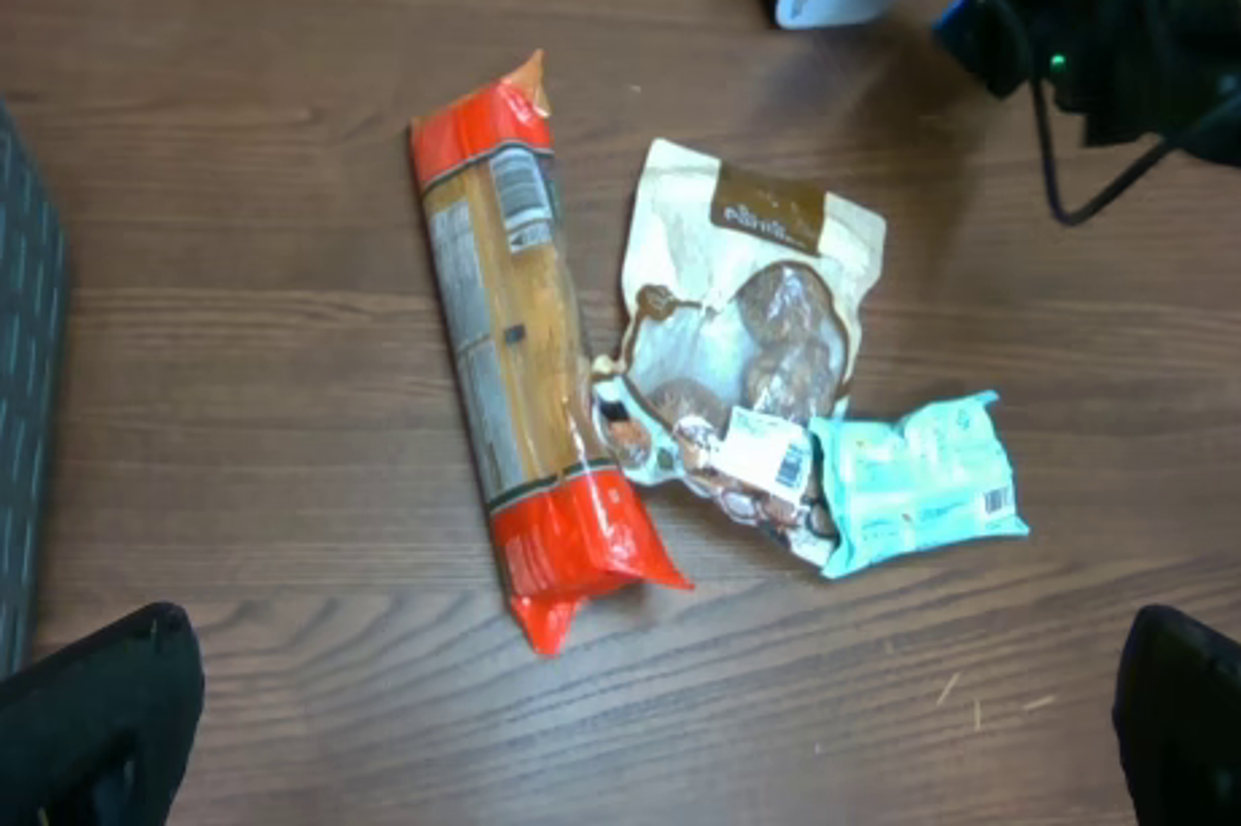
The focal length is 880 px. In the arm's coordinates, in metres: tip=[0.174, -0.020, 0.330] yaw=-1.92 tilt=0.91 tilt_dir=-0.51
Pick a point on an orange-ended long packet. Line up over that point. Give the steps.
Orange-ended long packet: at (572, 526)
Going straight down, the gripper lands at: (491, 727)
Error right in the picture ≈ 0.027 m
Error up in the picture ≈ 0.082 m
Picture right, in the arm's axes = (cos(yaw), sin(yaw)) = (cos(-1.92), sin(-1.92)) = (-0.342, -0.940)
Picture up, in the arm's axes = (-sin(yaw), cos(yaw)) = (0.940, -0.342)
Move = error right * picture right + error up * picture up = 0.027 * (-0.342, -0.940) + 0.082 * (0.940, -0.342) = (0.068, -0.053) m
Goal = tip + move = (0.174, -0.020) + (0.068, -0.053) = (0.242, -0.073) m
Length of the move = sqrt(0.068^2 + (-0.053)^2) = 0.086 m
Lined up already (within 0.02 m)? 0.086 >= 0.02, so no
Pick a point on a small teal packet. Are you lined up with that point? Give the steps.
Small teal packet: at (919, 472)
Going straight down, the gripper lands at: (491, 727)
Error right in the picture ≈ 0.211 m
Error up in the picture ≈ 0.125 m
Picture right, in the arm's axes = (cos(yaw), sin(yaw)) = (cos(-1.92), sin(-1.92)) = (-0.342, -0.940)
Picture up, in the arm's axes = (-sin(yaw), cos(yaw)) = (0.940, -0.342)
Move = error right * picture right + error up * picture up = 0.211 * (-0.342, -0.940) + 0.125 * (0.940, -0.342) = (0.045, -0.241) m
Goal = tip + move = (0.174, -0.020) + (0.045, -0.241) = (0.219, -0.261) m
Length of the move = sqrt(0.045^2 + (-0.241)^2) = 0.245 m
Lined up (within 0.02 m)? 0.245 >= 0.02, so no
